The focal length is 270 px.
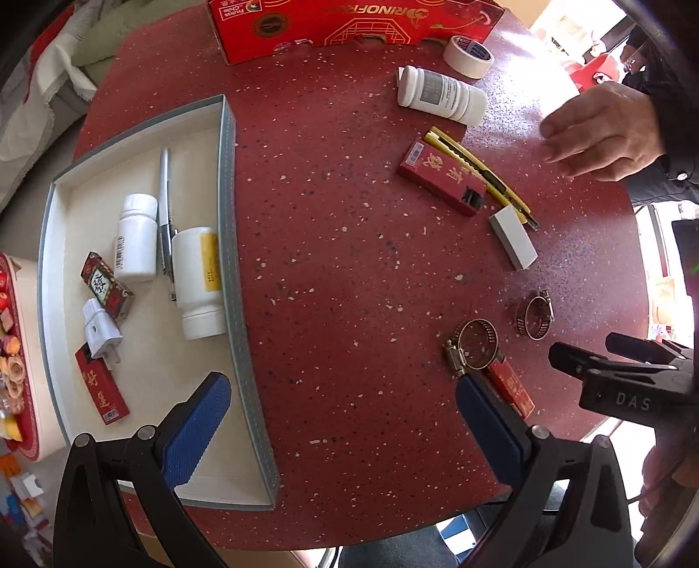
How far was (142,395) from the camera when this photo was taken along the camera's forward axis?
15.9 centimetres

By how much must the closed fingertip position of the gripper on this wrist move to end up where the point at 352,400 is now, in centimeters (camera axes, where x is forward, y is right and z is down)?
(4.7, 0.7, 3.5)

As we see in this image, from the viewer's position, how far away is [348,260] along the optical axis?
0.179 m

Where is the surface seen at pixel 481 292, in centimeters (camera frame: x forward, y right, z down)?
(18.7, 10.6, -0.4)

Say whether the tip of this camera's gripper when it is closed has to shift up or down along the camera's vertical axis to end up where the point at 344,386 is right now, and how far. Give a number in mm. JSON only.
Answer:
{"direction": "down", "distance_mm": 25}

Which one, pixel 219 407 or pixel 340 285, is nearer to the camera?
pixel 219 407

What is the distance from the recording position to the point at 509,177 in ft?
0.635

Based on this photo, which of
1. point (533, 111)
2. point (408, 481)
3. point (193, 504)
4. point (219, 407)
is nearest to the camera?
point (219, 407)

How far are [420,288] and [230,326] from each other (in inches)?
4.97

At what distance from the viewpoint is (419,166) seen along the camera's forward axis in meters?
0.174

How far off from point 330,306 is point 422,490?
6.89 inches

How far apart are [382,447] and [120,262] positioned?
22.4cm

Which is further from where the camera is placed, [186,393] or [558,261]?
[558,261]

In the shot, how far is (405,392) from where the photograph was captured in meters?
0.180

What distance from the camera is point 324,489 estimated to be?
0.172m

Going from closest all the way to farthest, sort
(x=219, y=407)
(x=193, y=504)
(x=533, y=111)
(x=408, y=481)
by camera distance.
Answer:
1. (x=219, y=407)
2. (x=193, y=504)
3. (x=408, y=481)
4. (x=533, y=111)

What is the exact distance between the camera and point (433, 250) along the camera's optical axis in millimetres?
184

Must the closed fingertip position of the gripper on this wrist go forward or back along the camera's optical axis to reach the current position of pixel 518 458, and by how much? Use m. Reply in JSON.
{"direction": "back", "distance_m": 0.076}

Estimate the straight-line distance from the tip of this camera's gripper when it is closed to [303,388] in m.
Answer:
0.058

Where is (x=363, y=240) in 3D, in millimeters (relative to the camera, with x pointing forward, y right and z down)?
(180, 14, -39)

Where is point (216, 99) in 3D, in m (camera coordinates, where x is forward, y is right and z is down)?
(0.141, -0.093, -0.146)

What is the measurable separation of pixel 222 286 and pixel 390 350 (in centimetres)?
11.6

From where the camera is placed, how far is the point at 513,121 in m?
0.198

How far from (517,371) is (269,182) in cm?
24.9

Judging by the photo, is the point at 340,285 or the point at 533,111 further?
the point at 533,111

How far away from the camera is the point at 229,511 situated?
6.48 inches

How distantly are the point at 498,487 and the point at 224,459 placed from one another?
0.254 m
